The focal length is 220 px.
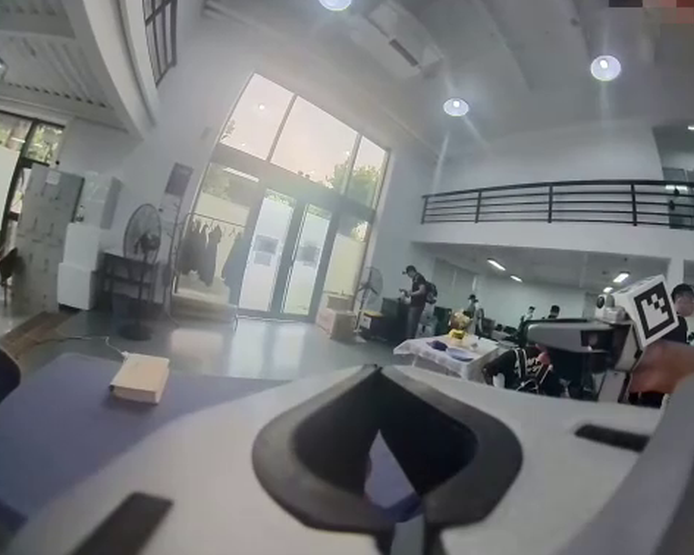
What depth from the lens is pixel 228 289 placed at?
12.128 ft

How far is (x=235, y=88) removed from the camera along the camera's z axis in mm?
2828

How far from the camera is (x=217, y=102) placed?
9.003 ft

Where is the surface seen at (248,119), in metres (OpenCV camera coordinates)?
(-1.839, -2.752, 3.301)

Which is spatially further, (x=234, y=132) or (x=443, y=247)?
(x=443, y=247)

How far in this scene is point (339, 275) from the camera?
4.844 m

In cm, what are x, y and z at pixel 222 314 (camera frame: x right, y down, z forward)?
(-207.5, 63.5, 351.1)

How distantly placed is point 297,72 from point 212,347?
16.298ft

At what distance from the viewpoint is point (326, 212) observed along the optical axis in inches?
176.49

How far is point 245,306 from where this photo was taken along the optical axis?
393.3cm

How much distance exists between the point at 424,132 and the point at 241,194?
14.721 ft

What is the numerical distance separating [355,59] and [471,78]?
236.5 cm

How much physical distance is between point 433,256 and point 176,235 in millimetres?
5932

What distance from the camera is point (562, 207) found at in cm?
288.0

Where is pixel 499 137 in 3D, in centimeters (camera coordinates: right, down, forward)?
(370.5, -347.9, 406.0)

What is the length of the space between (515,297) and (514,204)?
14.750ft

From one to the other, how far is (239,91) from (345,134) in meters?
2.381

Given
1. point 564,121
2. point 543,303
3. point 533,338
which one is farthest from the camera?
point 543,303

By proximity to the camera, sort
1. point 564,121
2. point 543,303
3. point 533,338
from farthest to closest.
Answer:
point 543,303 > point 564,121 > point 533,338

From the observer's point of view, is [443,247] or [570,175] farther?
[443,247]

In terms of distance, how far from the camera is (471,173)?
4517 mm

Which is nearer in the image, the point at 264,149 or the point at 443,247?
the point at 264,149

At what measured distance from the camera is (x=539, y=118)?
299.3cm
